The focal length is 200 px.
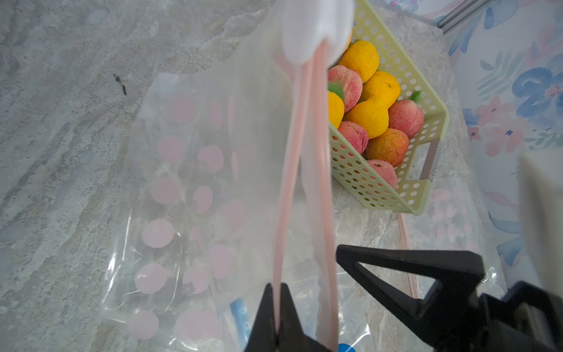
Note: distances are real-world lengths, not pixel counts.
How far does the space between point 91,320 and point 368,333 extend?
35.5 centimetres

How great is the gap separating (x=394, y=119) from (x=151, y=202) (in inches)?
15.38

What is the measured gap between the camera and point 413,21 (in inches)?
19.81

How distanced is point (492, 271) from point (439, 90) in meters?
0.440

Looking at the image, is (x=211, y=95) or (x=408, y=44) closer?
(x=211, y=95)

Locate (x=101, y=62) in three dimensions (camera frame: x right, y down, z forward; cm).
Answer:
(-19.2, -11.9, 21.5)

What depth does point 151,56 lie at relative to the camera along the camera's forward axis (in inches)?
9.34

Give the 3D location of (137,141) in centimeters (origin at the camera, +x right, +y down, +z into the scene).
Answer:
(-15.5, -3.9, 21.8)

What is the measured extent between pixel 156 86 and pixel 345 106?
0.845 ft

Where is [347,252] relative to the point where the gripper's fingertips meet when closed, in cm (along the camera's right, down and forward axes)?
(5.0, -0.1, 4.7)

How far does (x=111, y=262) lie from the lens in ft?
0.638

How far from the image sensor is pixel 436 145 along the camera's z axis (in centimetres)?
31.9

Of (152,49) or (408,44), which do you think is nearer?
(152,49)

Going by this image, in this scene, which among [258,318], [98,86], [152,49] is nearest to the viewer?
[258,318]

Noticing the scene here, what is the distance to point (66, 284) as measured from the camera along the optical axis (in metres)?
0.179

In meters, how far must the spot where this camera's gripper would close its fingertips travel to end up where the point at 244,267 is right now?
0.164

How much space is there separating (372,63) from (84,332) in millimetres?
468

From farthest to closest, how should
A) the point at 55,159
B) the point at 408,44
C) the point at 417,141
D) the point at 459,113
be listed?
the point at 459,113 > the point at 408,44 > the point at 417,141 > the point at 55,159

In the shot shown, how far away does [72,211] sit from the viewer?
0.188 m

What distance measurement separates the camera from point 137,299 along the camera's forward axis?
199mm

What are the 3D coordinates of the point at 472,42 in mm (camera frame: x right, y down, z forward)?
(546, -358, 552)

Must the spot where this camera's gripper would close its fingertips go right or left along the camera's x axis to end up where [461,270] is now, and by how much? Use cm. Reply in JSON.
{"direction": "right", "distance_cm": 9.9}

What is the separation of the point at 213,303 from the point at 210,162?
15.4 cm

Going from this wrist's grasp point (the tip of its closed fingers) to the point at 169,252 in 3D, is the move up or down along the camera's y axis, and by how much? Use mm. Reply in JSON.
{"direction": "down", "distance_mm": 24}

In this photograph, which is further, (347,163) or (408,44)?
(408,44)

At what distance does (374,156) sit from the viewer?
1.105ft

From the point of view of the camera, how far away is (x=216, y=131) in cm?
25.6
